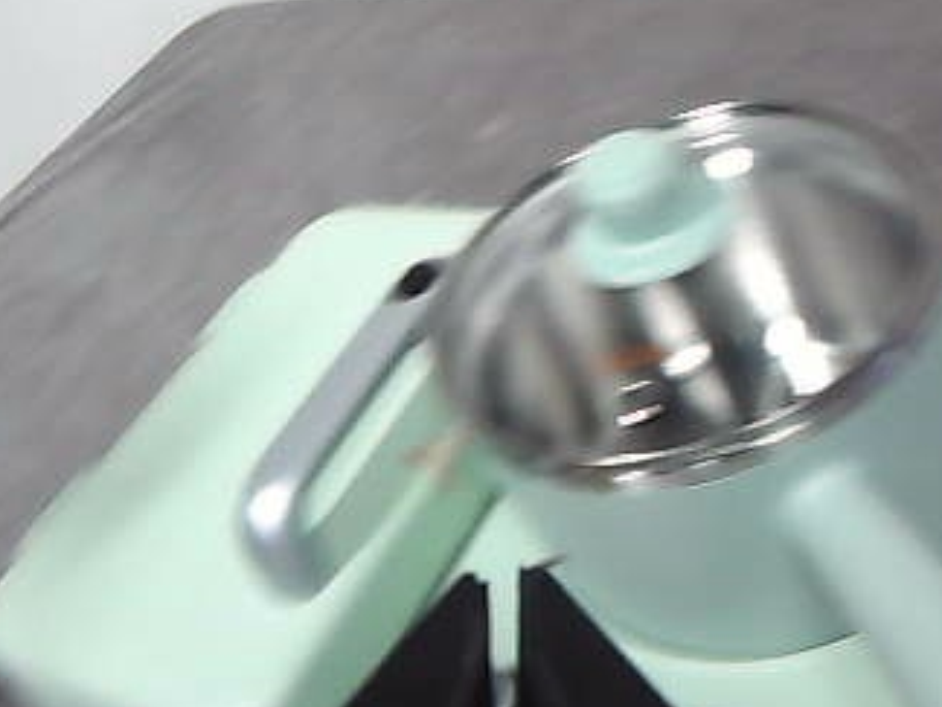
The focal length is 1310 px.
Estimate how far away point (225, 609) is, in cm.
44.0
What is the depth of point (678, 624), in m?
0.384
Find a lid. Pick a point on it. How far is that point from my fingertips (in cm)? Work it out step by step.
Where the fingertips would meet: at (507, 616), depth ~ 12.3 cm
Lid: at (716, 274), depth ~ 37.8 cm
Forward = object depth - fingertip depth = 37.8 - 12.3 = 25.5 cm
Right of the fingertips ~ 6.2 cm
Down from the fingertips ~ -3.7 cm
Total distance = sqrt(forward**2 + right**2 + down**2) = sqrt(25.5**2 + 6.2**2 + (-3.7)**2) = 26.5 cm
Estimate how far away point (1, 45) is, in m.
1.395
